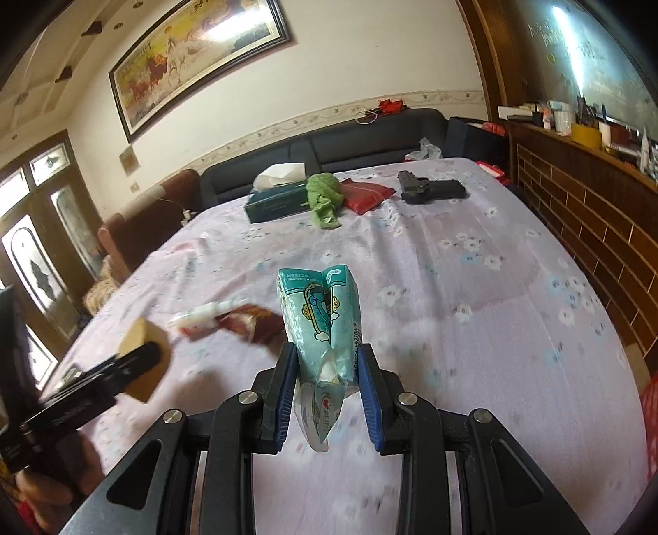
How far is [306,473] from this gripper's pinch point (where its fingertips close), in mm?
91

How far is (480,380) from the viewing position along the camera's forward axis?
148 mm

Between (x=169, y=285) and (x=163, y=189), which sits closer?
(x=169, y=285)

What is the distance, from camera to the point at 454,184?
374mm

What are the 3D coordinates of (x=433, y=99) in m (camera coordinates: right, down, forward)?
(0.699, -1.186, 1.183)

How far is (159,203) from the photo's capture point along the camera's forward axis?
1.497 meters

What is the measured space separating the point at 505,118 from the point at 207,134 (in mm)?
2049

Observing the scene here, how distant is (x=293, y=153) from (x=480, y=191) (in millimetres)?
1342

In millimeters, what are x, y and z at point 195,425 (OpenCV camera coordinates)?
(-41, 45, 64)

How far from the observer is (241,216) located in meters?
0.595

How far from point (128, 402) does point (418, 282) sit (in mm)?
363

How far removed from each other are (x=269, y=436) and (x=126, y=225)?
1824 millimetres

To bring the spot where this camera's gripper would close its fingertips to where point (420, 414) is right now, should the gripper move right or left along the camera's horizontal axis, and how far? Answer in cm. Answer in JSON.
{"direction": "right", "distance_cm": 2.8}

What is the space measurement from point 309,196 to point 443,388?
40.0 centimetres

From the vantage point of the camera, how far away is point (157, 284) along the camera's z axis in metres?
0.442

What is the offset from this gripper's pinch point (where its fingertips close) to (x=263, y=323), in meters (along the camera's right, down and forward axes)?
(-0.057, -0.001, 0.099)

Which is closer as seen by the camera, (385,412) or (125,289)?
(385,412)

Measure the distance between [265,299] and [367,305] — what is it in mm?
127

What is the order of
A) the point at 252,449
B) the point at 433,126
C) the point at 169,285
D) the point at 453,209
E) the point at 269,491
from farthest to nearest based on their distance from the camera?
the point at 433,126
the point at 169,285
the point at 453,209
the point at 269,491
the point at 252,449

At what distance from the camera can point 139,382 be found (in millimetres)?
141

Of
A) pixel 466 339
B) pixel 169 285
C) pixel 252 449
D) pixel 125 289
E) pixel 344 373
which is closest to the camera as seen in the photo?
pixel 252 449

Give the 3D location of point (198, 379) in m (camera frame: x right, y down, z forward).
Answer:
(-0.130, 0.097, 0.224)

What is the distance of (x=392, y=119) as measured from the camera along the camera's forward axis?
122.0 cm

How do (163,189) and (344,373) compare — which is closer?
(344,373)

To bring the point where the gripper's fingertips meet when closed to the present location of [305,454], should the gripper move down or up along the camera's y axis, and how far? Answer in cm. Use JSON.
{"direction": "down", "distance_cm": 8.1}

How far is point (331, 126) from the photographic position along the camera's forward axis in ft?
4.521

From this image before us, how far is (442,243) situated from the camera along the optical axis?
0.289 meters
